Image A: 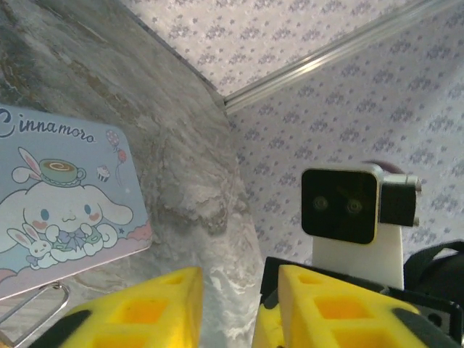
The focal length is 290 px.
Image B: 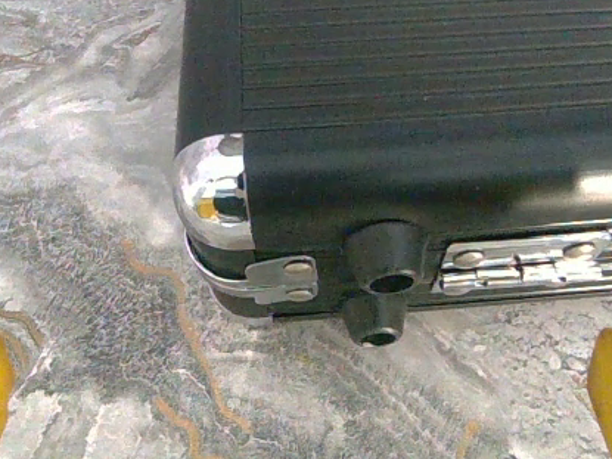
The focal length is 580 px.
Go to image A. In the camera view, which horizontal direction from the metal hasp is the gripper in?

right

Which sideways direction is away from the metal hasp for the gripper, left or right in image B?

left

